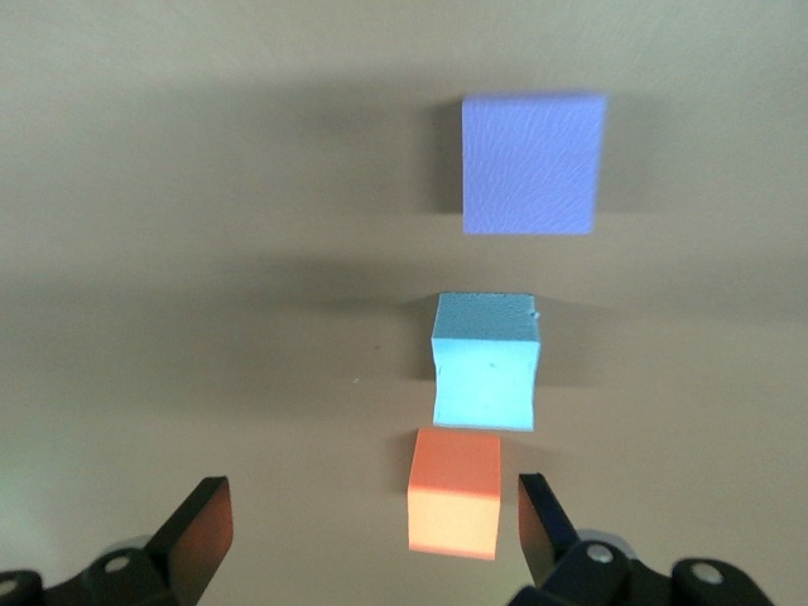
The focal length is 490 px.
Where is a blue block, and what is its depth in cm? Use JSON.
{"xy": [532, 145], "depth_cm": 21.4}
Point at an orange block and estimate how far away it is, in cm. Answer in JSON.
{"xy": [452, 491], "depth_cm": 33.1}
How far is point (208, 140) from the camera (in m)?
0.30
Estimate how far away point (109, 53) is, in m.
0.29
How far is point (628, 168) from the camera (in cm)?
26.6
